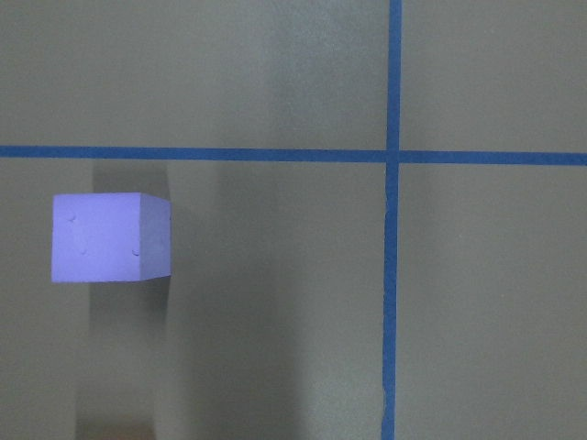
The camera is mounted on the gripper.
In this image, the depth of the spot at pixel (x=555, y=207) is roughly 314 millimetres.
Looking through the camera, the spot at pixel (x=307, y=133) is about 313 millimetres away.
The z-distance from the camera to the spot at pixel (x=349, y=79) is 313 millimetres.
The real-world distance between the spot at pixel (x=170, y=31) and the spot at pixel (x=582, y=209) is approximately 334 millimetres.
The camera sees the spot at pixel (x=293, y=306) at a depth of 311 millimetres.
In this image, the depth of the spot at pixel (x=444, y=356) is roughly 311 millimetres.
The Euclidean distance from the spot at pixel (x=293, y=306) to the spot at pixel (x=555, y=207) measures 208 millimetres.
